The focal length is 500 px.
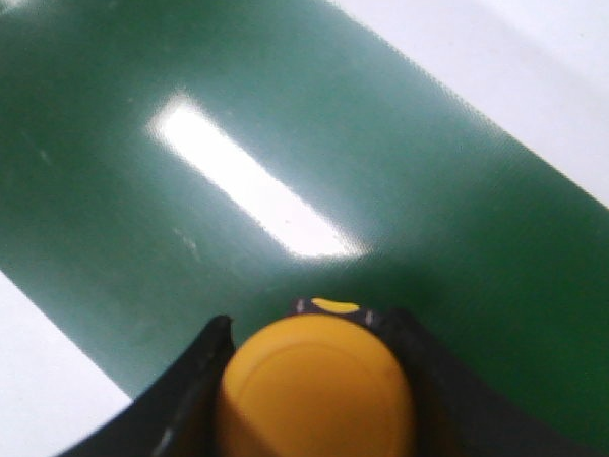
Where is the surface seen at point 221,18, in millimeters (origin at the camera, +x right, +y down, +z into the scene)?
(-31, -77, 184)

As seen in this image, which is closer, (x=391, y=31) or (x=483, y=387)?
(x=483, y=387)

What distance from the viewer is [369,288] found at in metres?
0.17

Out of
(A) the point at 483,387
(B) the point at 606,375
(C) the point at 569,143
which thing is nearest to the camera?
(A) the point at 483,387

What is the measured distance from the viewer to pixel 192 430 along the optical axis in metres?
0.08

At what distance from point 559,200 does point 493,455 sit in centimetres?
12.7

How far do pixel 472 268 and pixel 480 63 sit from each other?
0.420 ft

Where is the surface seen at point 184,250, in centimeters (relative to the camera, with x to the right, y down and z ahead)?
(-4.2, 0.8, 17.6)

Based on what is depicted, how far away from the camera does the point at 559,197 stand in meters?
0.17

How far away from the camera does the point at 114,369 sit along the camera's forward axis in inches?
6.82

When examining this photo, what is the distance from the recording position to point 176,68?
0.601 ft

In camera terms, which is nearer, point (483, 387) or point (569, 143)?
point (483, 387)

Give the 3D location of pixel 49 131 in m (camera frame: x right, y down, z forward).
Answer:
(-0.093, -0.035, 0.184)

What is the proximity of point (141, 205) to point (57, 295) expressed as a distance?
4.3cm

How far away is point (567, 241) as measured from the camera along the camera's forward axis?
0.17m

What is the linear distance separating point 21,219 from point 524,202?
0.17 m

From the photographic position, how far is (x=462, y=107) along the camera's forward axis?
17.3 cm

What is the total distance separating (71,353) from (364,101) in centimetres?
18.6

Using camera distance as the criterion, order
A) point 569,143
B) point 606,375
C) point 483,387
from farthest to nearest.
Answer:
point 569,143 → point 606,375 → point 483,387

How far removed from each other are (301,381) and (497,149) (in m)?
0.12

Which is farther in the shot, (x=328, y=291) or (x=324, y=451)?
(x=328, y=291)

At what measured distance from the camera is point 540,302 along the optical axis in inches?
6.49

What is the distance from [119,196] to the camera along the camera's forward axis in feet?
0.59
